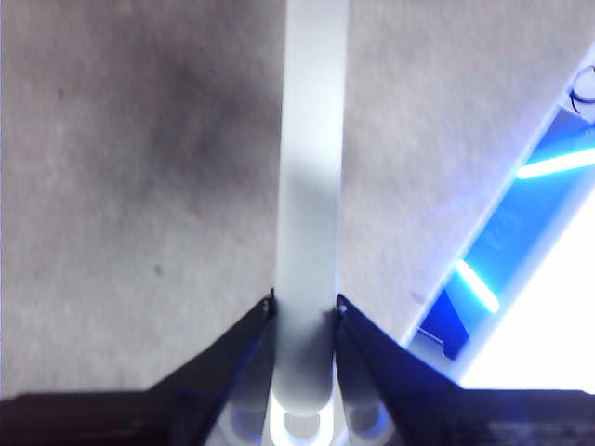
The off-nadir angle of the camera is 9 deg.
